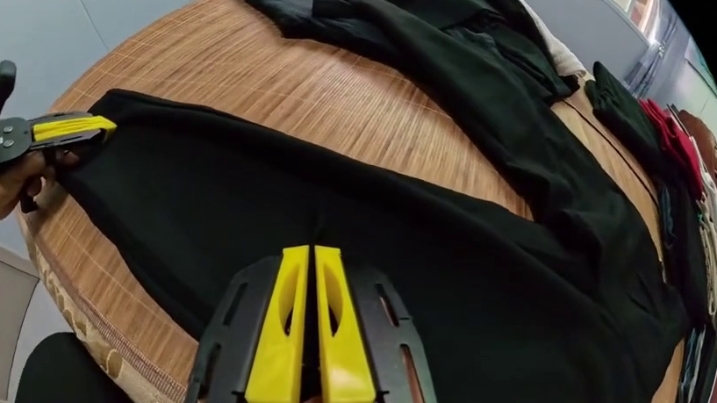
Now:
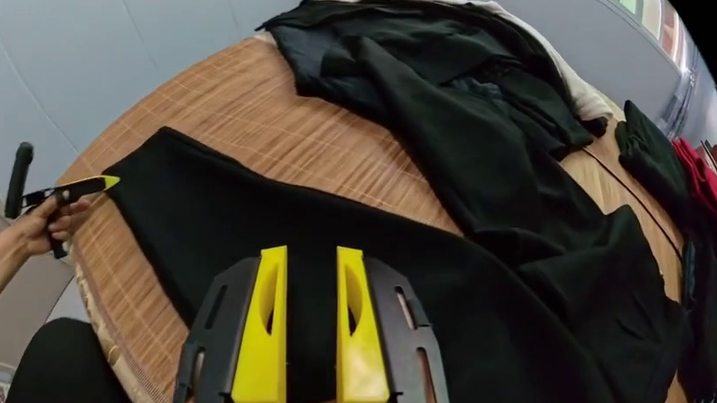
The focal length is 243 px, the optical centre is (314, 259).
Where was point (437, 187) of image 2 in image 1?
[463, 122]
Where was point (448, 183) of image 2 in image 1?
[475, 118]
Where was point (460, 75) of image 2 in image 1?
[453, 25]
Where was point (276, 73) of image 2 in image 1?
[251, 21]
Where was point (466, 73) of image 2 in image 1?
[458, 24]
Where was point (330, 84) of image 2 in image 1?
[325, 24]
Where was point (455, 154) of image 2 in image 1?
[474, 92]
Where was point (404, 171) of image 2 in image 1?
[424, 107]
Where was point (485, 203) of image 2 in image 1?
[509, 138]
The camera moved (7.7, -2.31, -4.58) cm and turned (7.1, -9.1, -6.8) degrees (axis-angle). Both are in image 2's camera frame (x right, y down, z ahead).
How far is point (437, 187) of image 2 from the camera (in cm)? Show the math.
In image 1: (463, 122)
Lens distortion: too large to triangulate
Estimated depth ~ 25.3 cm
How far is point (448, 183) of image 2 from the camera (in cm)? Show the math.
In image 1: (475, 118)
Lens distortion: too large to triangulate
Estimated depth ~ 24.0 cm
